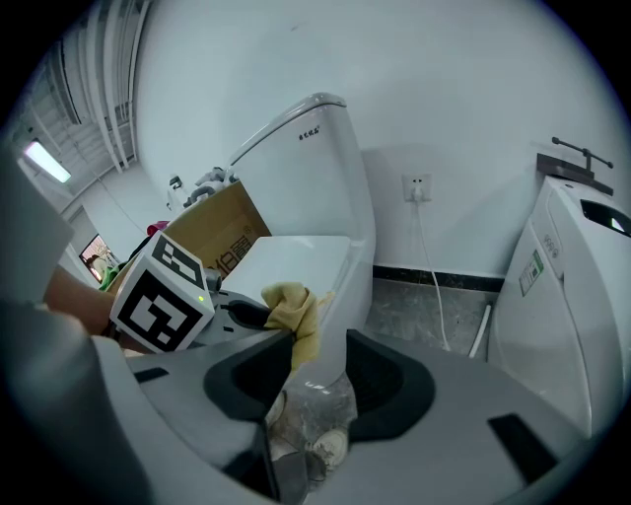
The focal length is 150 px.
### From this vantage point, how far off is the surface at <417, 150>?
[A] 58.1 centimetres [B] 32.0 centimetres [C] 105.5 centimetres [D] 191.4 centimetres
[B] 32.0 centimetres

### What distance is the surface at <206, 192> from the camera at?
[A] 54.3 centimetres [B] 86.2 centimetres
[A] 54.3 centimetres

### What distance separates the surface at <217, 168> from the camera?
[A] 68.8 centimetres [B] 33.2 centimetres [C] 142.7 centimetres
[A] 68.8 centimetres

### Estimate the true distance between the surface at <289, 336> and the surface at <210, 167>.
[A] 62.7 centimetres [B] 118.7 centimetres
[B] 118.7 centimetres

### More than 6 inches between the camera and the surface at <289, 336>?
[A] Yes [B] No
[B] No

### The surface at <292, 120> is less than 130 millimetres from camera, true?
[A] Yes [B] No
[B] No

